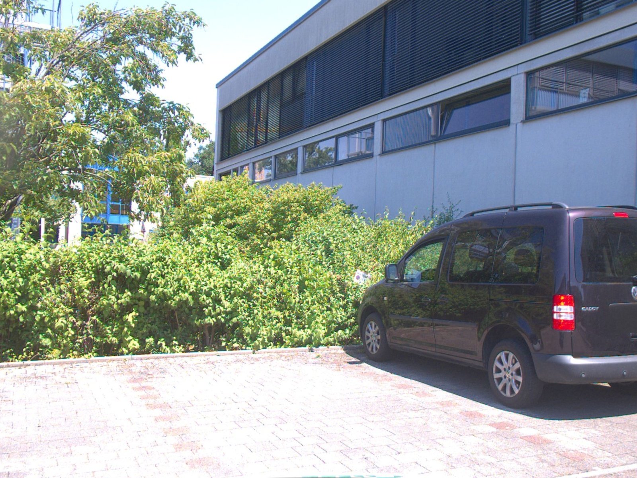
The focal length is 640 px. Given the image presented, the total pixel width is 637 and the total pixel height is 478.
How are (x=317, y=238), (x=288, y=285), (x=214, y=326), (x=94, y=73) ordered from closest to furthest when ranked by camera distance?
(x=214, y=326) < (x=288, y=285) < (x=94, y=73) < (x=317, y=238)

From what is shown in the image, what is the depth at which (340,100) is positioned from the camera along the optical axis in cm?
2102

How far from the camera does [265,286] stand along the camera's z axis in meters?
9.25

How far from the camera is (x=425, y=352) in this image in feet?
24.6

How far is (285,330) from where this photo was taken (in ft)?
30.5

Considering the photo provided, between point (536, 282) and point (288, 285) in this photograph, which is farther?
point (288, 285)

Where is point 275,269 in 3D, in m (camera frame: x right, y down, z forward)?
(-0.63, 0.42, 9.42)

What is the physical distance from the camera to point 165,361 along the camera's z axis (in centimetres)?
789

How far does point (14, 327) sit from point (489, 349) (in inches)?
218

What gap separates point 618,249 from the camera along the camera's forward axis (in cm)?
685

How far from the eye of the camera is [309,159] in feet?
77.9

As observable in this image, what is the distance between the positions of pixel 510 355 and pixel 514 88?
8377 millimetres

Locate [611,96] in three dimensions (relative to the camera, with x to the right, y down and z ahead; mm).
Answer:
(5609, -2608, 12298)

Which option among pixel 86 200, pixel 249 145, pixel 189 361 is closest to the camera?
pixel 189 361

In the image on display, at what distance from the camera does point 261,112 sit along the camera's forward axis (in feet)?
94.0

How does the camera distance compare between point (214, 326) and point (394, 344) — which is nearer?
point (394, 344)

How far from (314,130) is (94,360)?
51.8 feet

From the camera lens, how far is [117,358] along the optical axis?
25.8 ft

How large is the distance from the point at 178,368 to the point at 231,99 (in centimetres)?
2579

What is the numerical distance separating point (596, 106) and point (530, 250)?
21.0 ft

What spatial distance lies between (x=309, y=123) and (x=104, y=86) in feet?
38.8

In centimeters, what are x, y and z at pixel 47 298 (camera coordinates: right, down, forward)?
(-326, 68, 774)

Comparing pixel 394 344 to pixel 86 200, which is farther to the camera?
pixel 86 200
